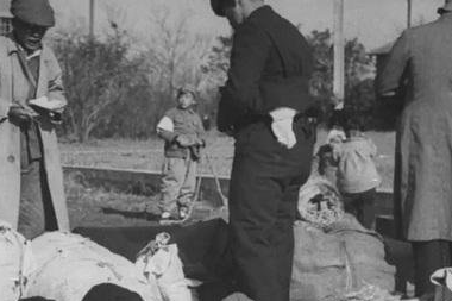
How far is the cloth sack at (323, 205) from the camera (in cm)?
648.4
